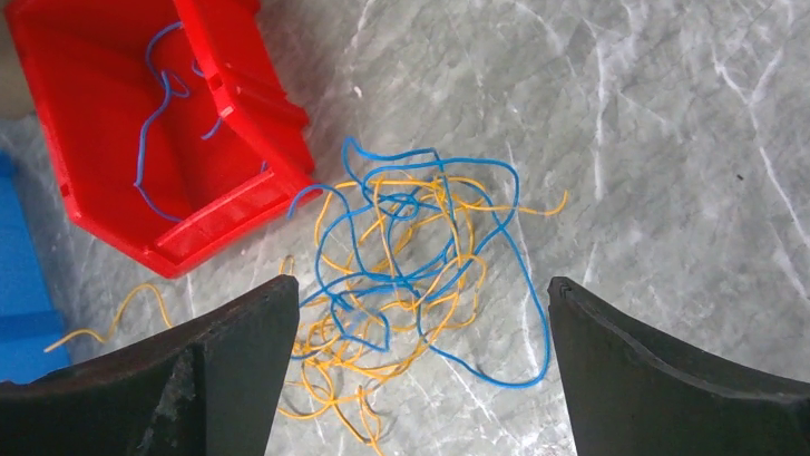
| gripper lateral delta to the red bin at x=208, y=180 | 5.9 inches to the left. |
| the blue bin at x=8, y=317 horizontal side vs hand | Left. |
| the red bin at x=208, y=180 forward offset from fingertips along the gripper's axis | 5.9 inches. |
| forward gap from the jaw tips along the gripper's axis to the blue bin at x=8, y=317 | 3.2 inches. |
